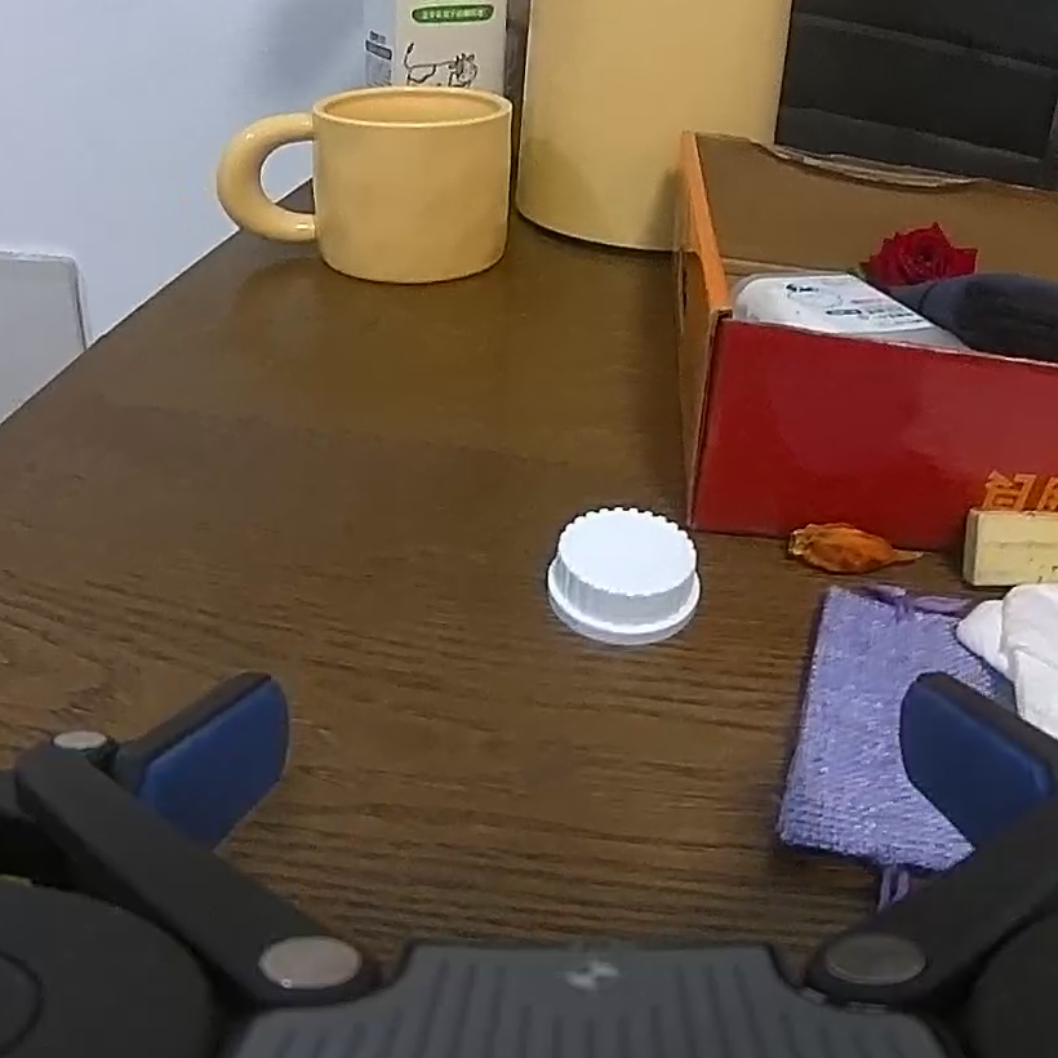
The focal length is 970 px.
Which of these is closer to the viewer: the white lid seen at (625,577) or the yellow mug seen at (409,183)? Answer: The white lid.
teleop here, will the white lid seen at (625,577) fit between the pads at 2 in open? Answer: Yep.
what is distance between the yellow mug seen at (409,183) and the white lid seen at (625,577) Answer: 10 in.
